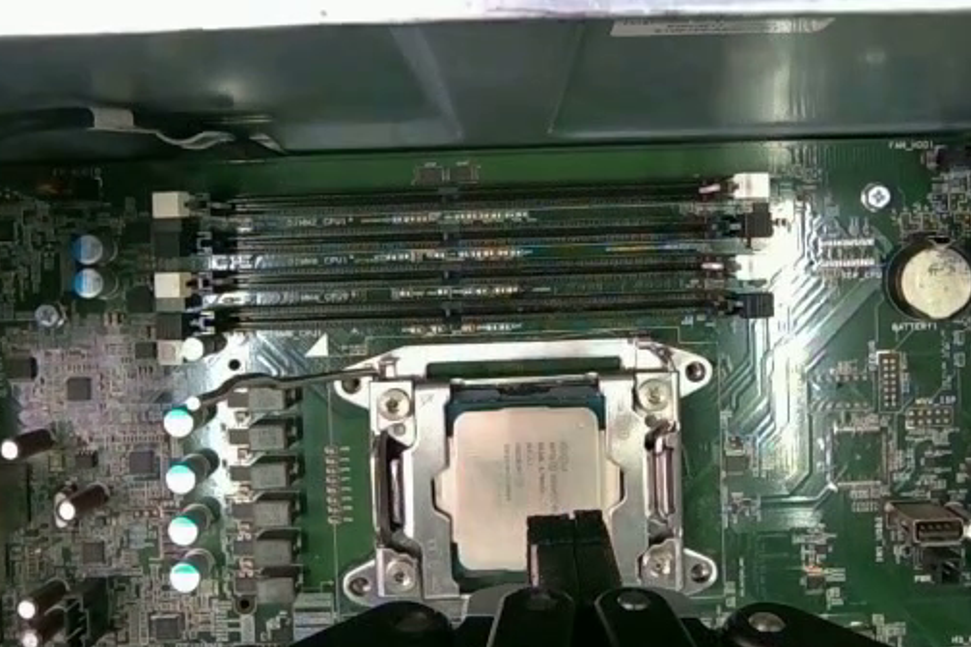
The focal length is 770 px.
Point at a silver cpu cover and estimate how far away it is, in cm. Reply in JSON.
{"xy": [576, 439], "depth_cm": 20.2}
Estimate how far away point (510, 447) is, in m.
0.202
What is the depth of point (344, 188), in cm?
20.8
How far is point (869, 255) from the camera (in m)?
0.212
